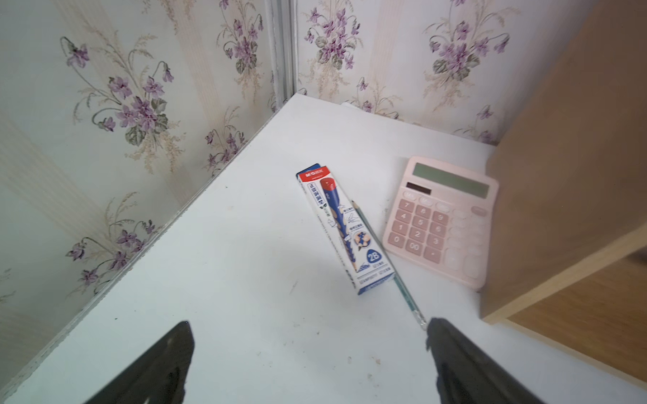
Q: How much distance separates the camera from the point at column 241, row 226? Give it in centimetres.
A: ~32.8 cm.
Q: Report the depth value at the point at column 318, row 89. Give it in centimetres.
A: ~55.6 cm.
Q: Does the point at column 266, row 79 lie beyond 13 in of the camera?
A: Yes.
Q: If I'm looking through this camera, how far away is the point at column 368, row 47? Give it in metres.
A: ~0.462 m.
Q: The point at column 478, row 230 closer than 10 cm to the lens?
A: No.
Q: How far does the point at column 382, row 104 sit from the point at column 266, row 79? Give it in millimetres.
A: ~256 mm.
